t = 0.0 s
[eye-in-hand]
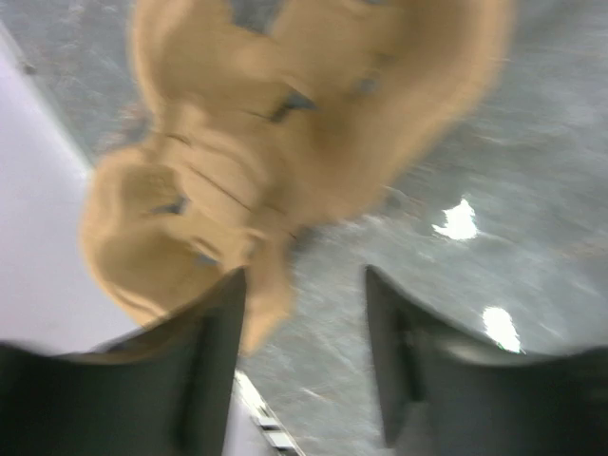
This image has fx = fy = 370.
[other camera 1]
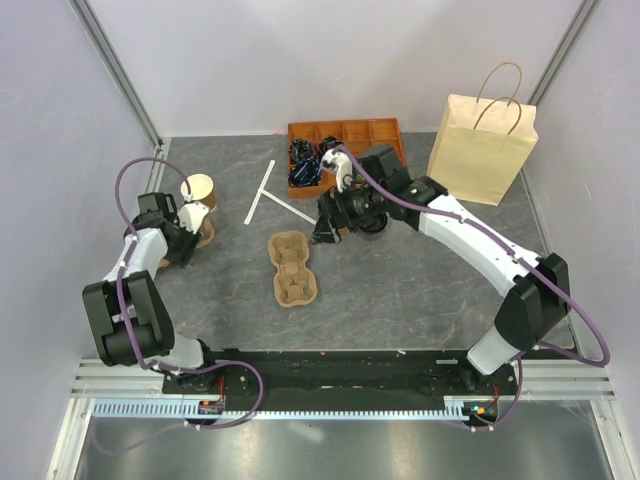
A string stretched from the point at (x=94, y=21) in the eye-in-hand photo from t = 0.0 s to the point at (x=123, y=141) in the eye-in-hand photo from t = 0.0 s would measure 5.7 cm.
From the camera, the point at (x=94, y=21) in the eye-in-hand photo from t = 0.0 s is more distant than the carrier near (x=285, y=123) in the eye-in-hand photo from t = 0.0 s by 2.4 cm.
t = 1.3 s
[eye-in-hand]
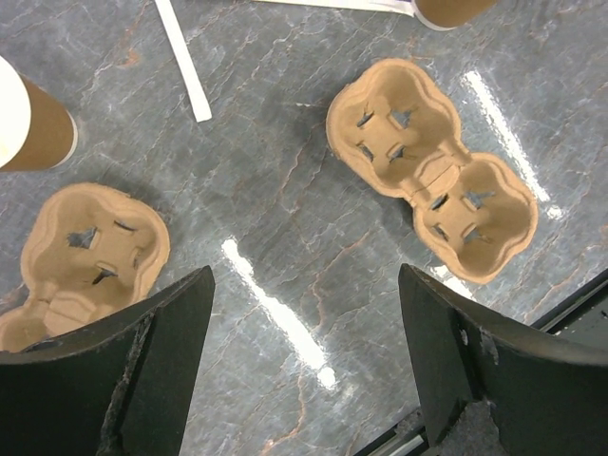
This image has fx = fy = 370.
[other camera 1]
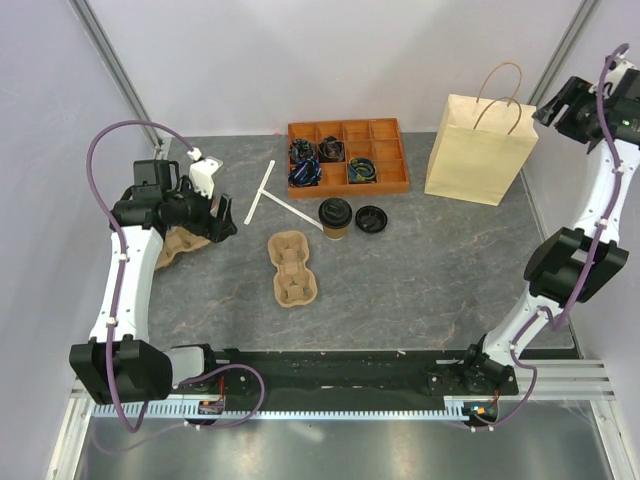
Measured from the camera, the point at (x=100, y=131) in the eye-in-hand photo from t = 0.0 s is 20.3 cm away.
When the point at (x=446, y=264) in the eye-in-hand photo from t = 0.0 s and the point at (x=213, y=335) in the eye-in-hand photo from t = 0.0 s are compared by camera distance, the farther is the point at (x=446, y=264) in the eye-in-hand photo from t = 0.0 s.
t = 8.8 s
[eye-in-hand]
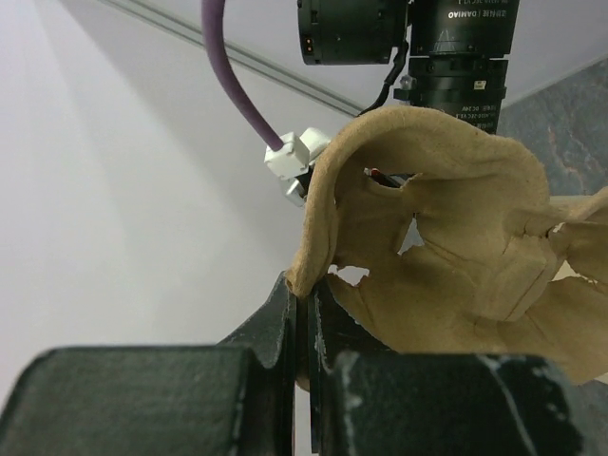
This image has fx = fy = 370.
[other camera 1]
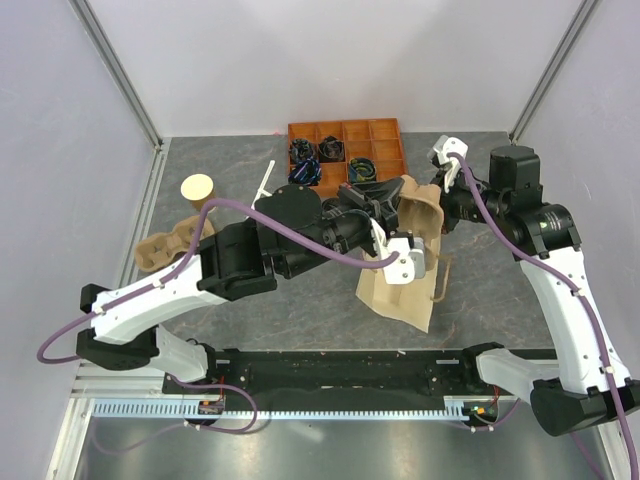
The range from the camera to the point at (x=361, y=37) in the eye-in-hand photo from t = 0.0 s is 13.7 cm.
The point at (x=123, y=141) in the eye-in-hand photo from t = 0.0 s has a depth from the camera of 20.2 cm.
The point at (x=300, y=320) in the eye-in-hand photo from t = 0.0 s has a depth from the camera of 22.7 cm.
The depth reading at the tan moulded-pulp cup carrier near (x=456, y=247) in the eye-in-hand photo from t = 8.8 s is 15.2 cm.
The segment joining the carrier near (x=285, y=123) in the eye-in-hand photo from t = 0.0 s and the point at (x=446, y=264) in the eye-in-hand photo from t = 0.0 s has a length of 10.0 cm.
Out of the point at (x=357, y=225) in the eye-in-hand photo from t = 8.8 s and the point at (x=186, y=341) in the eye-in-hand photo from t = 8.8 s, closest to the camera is the point at (x=357, y=225) in the eye-in-hand photo from t = 8.8 s.
